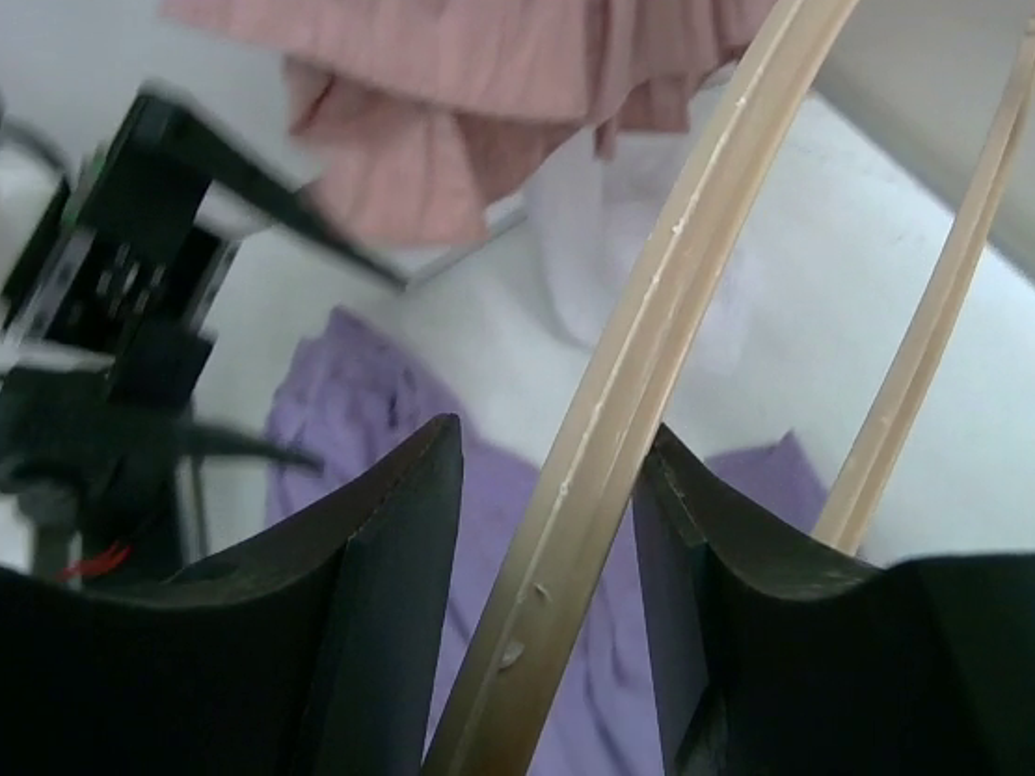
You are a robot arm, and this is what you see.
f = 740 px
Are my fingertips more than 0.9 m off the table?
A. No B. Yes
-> A. No
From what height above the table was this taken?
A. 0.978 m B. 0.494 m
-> B. 0.494 m
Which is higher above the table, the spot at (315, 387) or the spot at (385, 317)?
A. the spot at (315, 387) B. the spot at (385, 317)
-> A. the spot at (315, 387)
